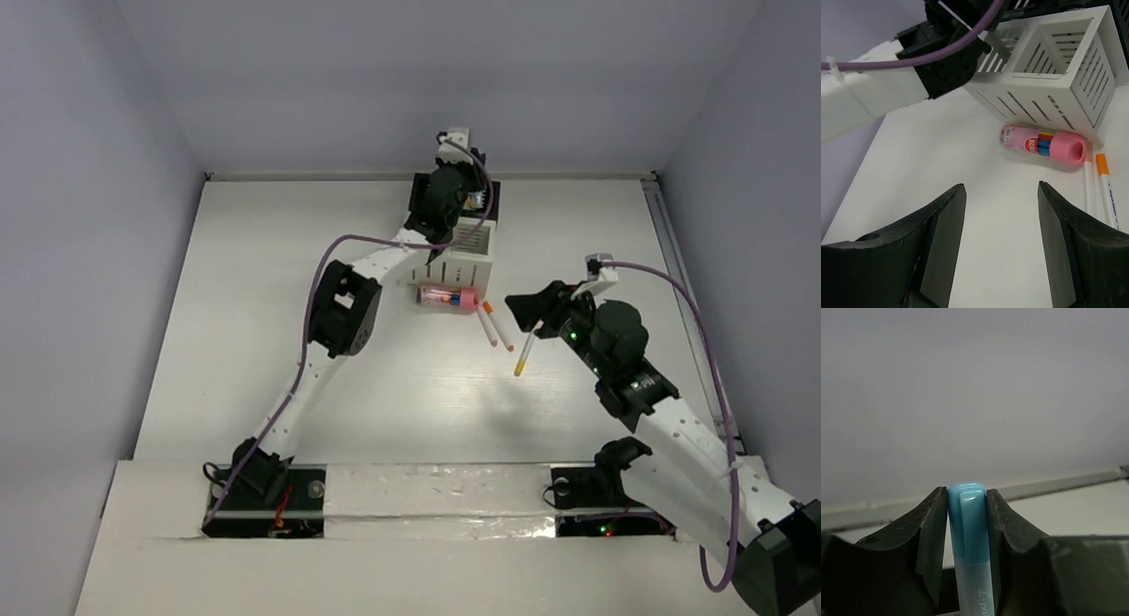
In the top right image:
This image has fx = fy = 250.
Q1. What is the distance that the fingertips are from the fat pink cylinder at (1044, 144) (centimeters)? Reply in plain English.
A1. Measured at the fingertips, my distance to the fat pink cylinder at (1044, 144) is 20.8 centimeters.

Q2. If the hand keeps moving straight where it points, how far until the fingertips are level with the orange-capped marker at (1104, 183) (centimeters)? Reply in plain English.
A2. In the gripper's forward direction, the gap from the tips to the orange-capped marker at (1104, 183) measures 9.2 centimeters.

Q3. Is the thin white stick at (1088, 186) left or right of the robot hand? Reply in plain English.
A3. For alignment with the thin white stick at (1088, 186), the direction of travel is right.

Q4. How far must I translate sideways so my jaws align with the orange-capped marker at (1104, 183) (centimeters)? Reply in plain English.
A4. The TCP must translate sideways to align with the orange-capped marker at (1104, 183), by 12.1 centimeters to the right.

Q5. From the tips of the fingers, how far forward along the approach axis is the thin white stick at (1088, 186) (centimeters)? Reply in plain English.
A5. The approach depth from the fingertips to the thin white stick at (1088, 186) is about 9.5 centimeters.

